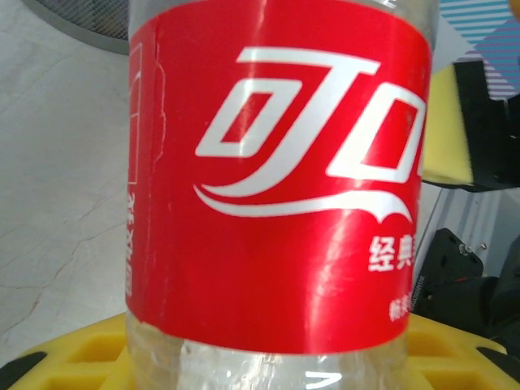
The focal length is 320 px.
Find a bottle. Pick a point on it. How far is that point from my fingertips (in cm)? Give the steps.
Where the fingertips would meet: pixel (258, 316), depth: about 9.3 cm
Bottle: pixel (279, 110), depth: about 4.3 cm
Ahead = object depth - fingertip depth = 4.3 - 9.3 = -5.0 cm
Right of the fingertips: about 0.2 cm
Down from the fingertips: about -4.7 cm
Straight-line distance = sqrt(ahead^2 + right^2 + down^2) = sqrt((-5.0)^2 + 0.2^2 + (-4.7)^2) = 6.9 cm
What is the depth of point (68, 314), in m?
0.205
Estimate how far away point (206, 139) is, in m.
0.044
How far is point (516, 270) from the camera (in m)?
0.233
